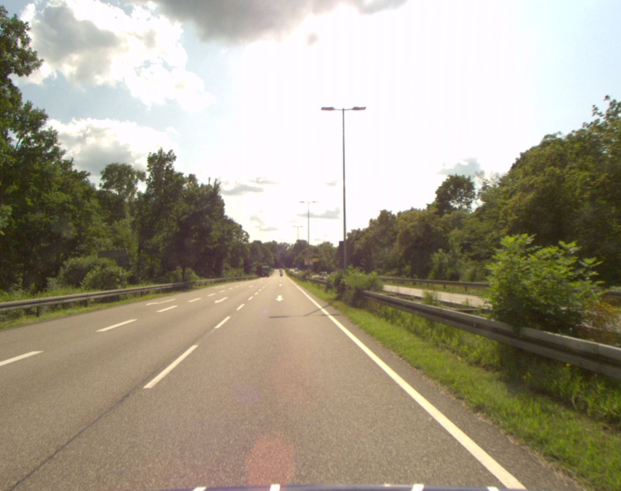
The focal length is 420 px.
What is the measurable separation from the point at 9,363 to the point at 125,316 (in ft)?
29.2

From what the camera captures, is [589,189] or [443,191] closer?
[589,189]

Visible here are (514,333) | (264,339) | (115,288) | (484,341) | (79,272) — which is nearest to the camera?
(514,333)

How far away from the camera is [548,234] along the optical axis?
84.2ft

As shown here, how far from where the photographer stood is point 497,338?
614 cm

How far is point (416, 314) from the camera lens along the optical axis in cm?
971

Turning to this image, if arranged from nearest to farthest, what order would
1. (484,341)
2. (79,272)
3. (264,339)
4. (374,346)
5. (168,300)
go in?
(484,341), (374,346), (264,339), (168,300), (79,272)

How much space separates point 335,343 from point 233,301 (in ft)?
49.0

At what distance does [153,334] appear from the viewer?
37.8 ft

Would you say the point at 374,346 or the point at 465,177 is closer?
the point at 374,346

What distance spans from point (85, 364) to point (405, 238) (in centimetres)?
4911

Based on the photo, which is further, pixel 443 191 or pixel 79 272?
pixel 443 191

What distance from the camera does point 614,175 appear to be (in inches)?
1110

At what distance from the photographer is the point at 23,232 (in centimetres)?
3483

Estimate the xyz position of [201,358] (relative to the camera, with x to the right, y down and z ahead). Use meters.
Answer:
(-2.23, 2.27, 8.18)

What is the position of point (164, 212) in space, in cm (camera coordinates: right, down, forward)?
(-1550, -339, 4348)

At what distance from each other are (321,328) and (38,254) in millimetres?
40996

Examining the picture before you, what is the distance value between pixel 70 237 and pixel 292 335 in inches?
1568

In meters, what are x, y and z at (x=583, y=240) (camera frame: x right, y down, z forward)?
(14.58, -0.15, 24.38)

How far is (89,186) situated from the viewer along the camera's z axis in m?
37.3

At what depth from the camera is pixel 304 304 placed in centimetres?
2034

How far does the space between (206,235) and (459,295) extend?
26813 mm

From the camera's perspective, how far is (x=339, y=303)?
19542mm
